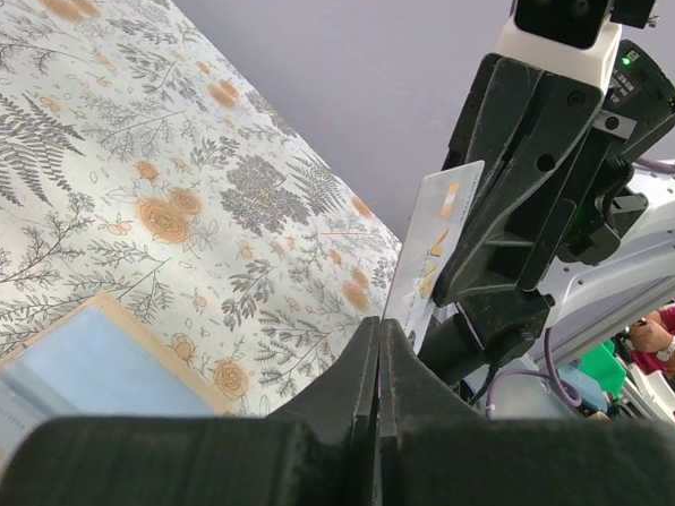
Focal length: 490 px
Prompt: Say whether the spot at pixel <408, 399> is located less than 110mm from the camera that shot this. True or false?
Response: True

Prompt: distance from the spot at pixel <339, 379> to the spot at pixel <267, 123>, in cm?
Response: 62.7cm

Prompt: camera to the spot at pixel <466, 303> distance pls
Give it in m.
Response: 0.492m

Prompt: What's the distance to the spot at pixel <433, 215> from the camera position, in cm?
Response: 15.5cm

